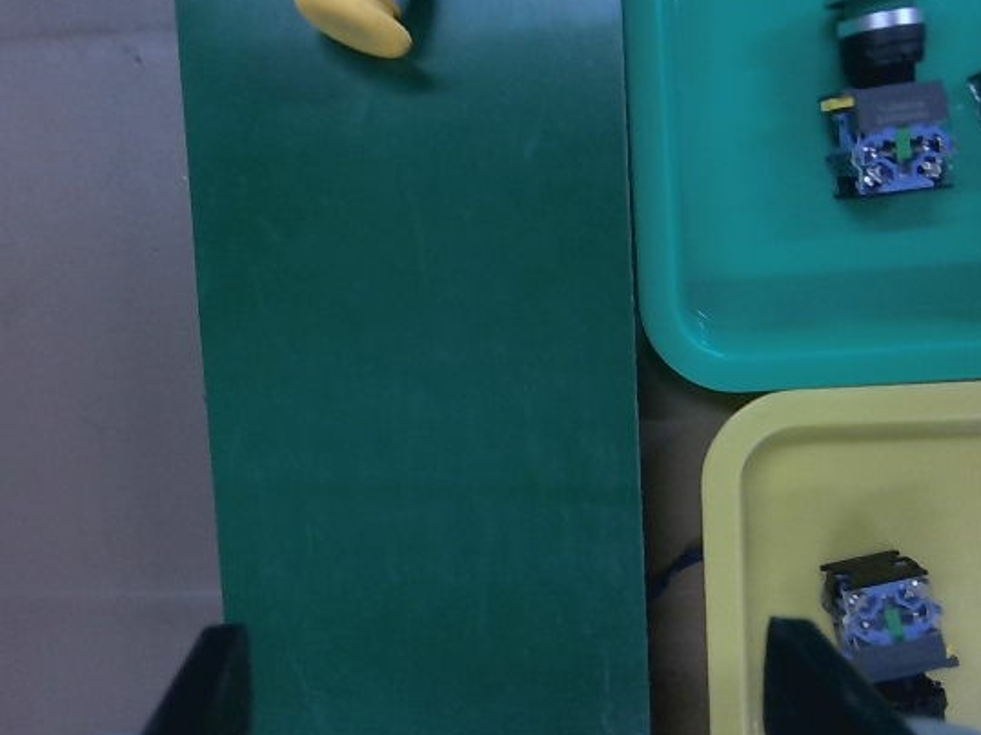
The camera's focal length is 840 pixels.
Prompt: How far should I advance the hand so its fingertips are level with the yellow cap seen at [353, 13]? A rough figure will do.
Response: about 0.11m

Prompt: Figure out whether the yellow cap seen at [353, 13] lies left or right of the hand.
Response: left

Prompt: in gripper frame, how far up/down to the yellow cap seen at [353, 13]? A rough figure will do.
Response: up by 0.15m

